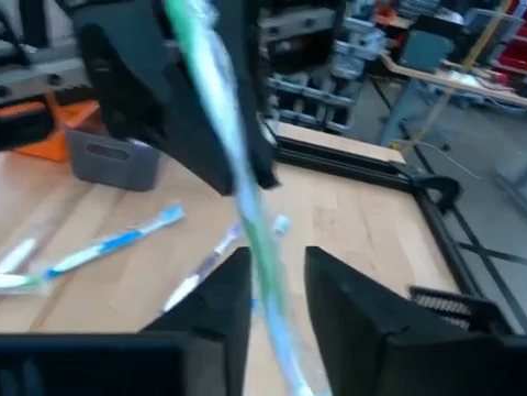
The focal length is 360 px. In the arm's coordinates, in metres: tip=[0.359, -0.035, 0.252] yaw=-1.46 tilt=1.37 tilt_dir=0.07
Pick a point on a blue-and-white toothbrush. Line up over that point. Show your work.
Blue-and-white toothbrush: at (170, 215)
Going straight down, the gripper lands at: (261, 307)
Error right in the picture ≈ -0.065 m
Error up in the picture ≈ 0.312 m
Picture right, in the arm's axes = (cos(yaw), sin(yaw)) = (cos(-1.46), sin(-1.46)) = (0.111, -0.994)
Picture up, in the arm's axes = (-sin(yaw), cos(yaw)) = (0.994, 0.111)
Move = error right · picture right + error up · picture up = -0.065 · (0.111, -0.994) + 0.312 · (0.994, 0.111) = (0.303, 0.099) m
Goal = tip + move = (0.359, -0.035) + (0.303, 0.099) = (0.662, 0.064) m
Length of the move = √(0.303² + 0.099²) = 0.319 m
Lined up before moving (within 0.02 m)? 0.319 ≥ 0.02, so no
